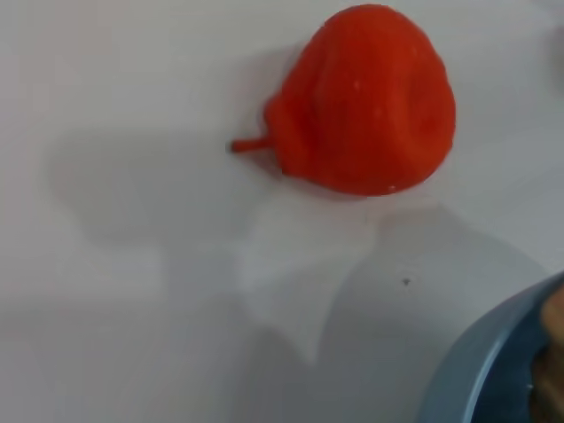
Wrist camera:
**Checking: how far is the red pepper-like toy seen at (367, 97) from my camera right now, in millimeters?**
217

**Is pixel (497, 136) farther from the camera than pixel (373, 115)? Reply YES or NO.**
YES

**Is pixel (313, 279) less than 200 millimetres from the camera? Reply YES or NO.**
NO

**How far is pixel (82, 155) from me, looking through this camera, in millimeters?**
242

**distance the red pepper-like toy seen at (367, 97) and pixel (191, 304)
(Unit: millimeters)**
113

